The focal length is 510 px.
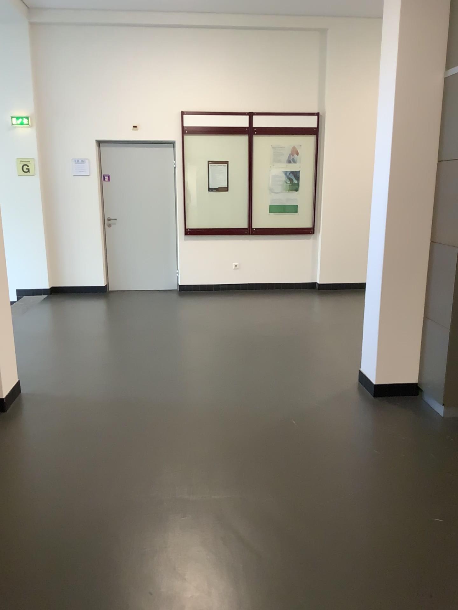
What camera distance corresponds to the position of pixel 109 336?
4.92 meters

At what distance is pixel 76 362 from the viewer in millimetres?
4195

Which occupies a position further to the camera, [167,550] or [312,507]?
[312,507]

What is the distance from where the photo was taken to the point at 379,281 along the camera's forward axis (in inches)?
133

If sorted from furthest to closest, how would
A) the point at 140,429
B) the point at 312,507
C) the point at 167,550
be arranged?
the point at 140,429 → the point at 312,507 → the point at 167,550

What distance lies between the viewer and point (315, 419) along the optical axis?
3.22 metres

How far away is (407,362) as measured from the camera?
354 centimetres

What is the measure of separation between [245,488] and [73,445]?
1.04 meters

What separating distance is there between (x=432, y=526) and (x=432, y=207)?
6.48ft

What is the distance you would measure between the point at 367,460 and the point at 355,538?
663mm

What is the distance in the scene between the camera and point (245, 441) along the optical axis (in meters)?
2.94

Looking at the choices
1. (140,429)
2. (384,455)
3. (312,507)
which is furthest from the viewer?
(140,429)

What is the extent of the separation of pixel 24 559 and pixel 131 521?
443 millimetres

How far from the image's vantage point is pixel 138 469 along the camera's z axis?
2.63 meters

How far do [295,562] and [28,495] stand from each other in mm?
1295

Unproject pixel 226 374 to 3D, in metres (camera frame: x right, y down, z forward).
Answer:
(-0.03, 0.55, 3.96)

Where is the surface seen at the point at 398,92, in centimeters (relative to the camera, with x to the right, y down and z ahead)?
(103, -129, 312)

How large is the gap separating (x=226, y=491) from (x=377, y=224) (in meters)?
1.93

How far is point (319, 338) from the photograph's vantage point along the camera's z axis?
4844 mm

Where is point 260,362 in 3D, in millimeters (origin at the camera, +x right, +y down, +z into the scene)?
(250, 491, 4223)

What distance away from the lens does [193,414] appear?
3260 mm

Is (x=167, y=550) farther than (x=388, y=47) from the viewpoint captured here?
No
